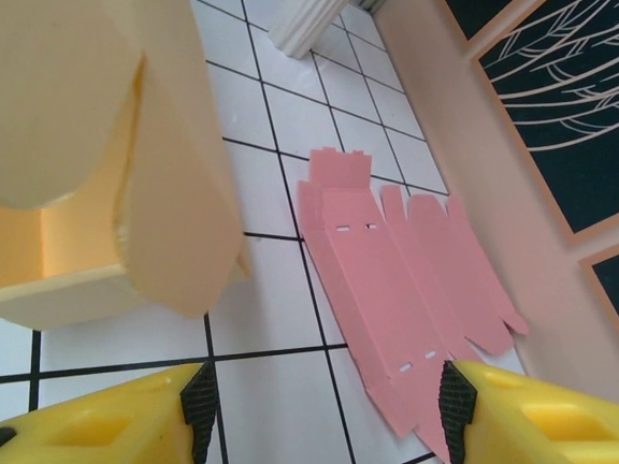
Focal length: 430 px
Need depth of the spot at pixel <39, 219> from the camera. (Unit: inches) 9.2
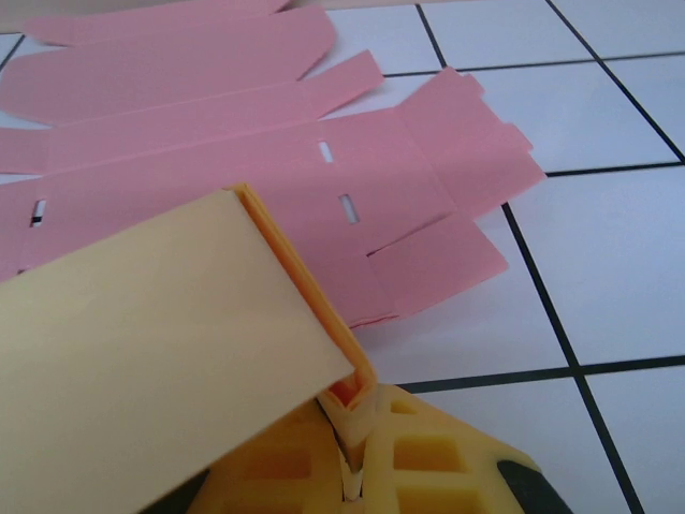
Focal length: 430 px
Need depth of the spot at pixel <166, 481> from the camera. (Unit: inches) 1.8
